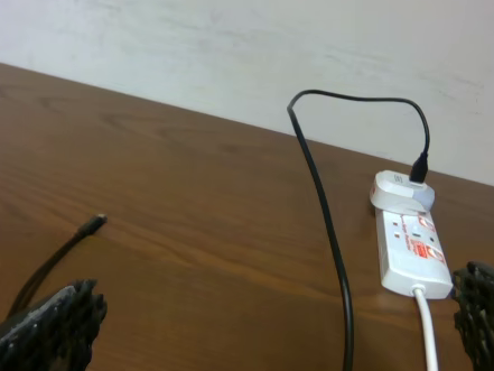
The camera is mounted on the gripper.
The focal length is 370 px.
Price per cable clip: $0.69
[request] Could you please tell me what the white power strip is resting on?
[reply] A brown wooden surface
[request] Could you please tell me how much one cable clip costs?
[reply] $0.69
[request] To get my fingers lined up with the socket at (410, 239), which way and how far do I move sideways? Round it.
[reply] Right by 6 inches.
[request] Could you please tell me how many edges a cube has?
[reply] 12 edges
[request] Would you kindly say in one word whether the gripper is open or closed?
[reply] Open
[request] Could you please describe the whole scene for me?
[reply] A white power strip with a white adapter plugged into it lies on a brown wooden surface in front of a pale wall. A black cable runs from the adapter and loops toward the camera, and the end of a dark cable is visible on the left. Black, textured gripper fingers appear at the lower left and right edges.
[request] The socket at (410, 239): how far in front of the fingers, along the direction the hand points? Round it.
[reply] 10 inches.
